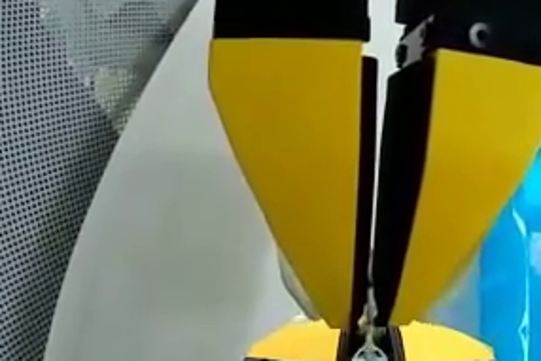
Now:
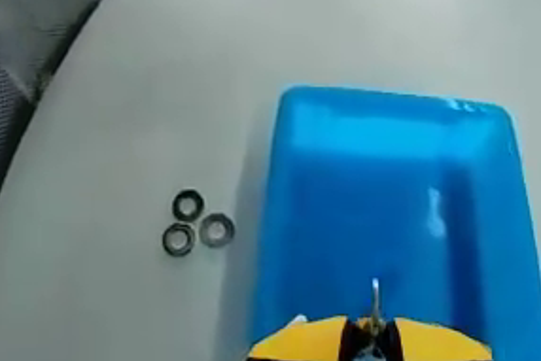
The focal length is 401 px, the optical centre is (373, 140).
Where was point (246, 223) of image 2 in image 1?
hidden
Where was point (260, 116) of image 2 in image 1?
hidden
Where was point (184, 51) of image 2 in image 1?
hidden
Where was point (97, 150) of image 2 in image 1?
[221, 184]
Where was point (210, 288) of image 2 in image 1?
out of view
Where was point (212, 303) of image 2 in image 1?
out of view
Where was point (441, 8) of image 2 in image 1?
out of view
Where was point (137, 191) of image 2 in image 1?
hidden
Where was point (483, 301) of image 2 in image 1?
out of view
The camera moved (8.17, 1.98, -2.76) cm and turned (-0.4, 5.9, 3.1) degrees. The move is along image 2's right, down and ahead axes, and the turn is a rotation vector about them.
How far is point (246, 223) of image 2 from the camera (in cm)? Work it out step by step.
Match in image 1: hidden, so can't triangulate
Depth by eye ≈ 20.8 cm
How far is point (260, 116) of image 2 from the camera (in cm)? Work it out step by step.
Match in image 1: hidden, so can't triangulate
Depth by eye ≈ 24.8 cm
